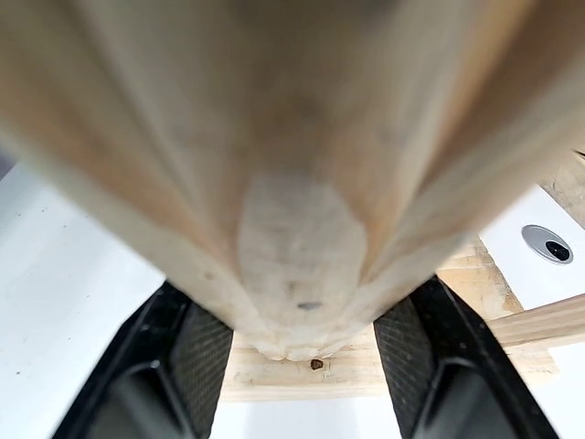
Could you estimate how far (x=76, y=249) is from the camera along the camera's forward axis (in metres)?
0.215

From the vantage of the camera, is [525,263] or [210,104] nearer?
[210,104]

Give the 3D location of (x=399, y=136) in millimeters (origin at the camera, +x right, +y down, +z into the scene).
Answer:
(15, -14, 41)

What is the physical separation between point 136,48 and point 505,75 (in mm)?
49

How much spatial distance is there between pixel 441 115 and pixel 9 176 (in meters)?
0.361

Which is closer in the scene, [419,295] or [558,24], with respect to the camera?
[558,24]

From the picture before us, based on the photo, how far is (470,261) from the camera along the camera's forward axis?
0.735 feet

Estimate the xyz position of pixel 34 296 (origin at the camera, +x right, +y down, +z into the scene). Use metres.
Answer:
(-0.180, 0.047, 0.188)

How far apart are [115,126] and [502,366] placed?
3.22 inches

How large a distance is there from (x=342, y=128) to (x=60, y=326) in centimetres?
22.5

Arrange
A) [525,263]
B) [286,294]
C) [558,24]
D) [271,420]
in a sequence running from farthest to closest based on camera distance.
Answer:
1. [525,263]
2. [271,420]
3. [286,294]
4. [558,24]

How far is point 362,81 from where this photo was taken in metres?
0.036

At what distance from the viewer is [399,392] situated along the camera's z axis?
6.8cm

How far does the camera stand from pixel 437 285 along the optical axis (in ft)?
0.215

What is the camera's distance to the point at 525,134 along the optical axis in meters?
0.041

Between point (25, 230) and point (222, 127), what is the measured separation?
0.275 metres

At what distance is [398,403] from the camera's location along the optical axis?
70mm

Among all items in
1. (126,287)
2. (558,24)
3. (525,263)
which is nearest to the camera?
(558,24)

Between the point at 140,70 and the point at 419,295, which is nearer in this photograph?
the point at 140,70

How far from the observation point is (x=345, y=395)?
0.532 feet

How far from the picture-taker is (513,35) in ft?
0.112

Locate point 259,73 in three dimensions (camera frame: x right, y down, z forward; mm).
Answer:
(-5, -20, 36)

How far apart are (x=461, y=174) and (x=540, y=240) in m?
0.345
